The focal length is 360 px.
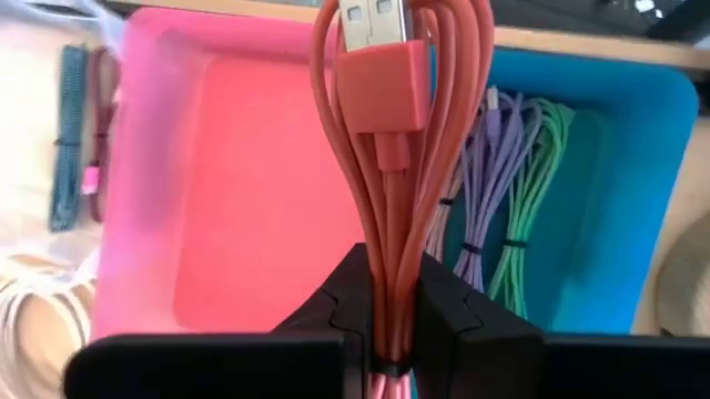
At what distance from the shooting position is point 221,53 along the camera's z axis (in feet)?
0.932

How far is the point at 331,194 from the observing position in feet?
0.882

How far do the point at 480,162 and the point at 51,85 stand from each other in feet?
1.292

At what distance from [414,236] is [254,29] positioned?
0.626 feet

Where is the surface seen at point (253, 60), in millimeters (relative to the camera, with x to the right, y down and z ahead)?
(-78, -107, 279)

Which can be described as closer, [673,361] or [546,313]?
[673,361]

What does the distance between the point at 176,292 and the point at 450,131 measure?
1.017 feet

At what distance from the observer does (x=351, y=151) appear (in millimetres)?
84

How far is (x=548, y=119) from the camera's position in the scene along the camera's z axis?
21.1 centimetres

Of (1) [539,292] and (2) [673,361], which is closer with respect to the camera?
(2) [673,361]

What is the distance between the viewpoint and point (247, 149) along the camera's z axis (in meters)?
0.286

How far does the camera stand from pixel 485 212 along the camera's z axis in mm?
224

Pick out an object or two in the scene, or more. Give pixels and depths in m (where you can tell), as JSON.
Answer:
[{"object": "pink bin", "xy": [211, 190], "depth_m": 0.299}, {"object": "red USB cable", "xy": [387, 166]}, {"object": "looped USB cable", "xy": [402, 144]}]

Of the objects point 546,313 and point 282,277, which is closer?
point 546,313

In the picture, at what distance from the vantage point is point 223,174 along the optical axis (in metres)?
0.294

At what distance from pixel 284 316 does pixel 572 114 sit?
0.248m

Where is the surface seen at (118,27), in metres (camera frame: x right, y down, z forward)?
(-0.156, -0.113, 0.236)

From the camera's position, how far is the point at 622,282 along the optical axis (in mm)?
179
